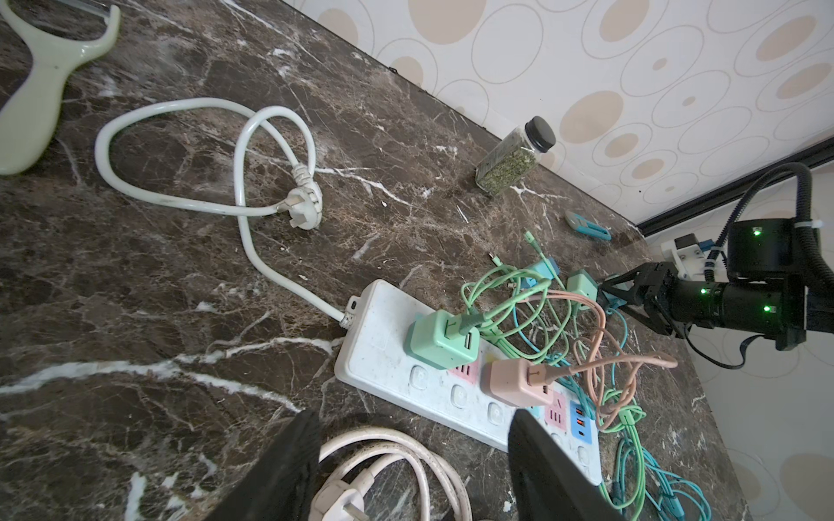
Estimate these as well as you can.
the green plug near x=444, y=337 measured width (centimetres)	5.4
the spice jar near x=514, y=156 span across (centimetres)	5.3
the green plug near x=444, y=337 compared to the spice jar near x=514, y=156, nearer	green plug
